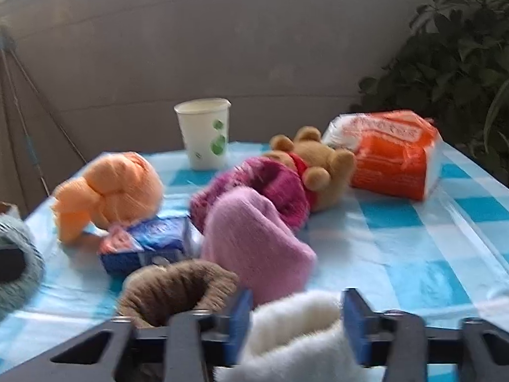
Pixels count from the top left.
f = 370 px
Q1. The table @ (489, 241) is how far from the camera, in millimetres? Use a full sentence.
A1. From where the picture was taken, the table @ (489, 241) is about 293 mm away.

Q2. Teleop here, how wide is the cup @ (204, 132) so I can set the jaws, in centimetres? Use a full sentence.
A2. Measured across, the cup @ (204, 132) comes to 6 cm.

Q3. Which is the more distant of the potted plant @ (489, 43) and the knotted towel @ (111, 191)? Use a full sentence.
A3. Of the pair the potted plant @ (489, 43) and the knotted towel @ (111, 191), the one farther out is the potted plant.

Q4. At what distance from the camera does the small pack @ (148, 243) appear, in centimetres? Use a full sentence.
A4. The depth of the small pack @ (148, 243) is 26 cm.

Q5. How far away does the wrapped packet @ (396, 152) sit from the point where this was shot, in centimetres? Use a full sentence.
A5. In this image, the depth of the wrapped packet @ (396, 152) is roughly 36 cm.

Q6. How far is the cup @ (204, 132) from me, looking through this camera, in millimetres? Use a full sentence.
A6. In this image, the depth of the cup @ (204, 132) is roughly 429 mm.

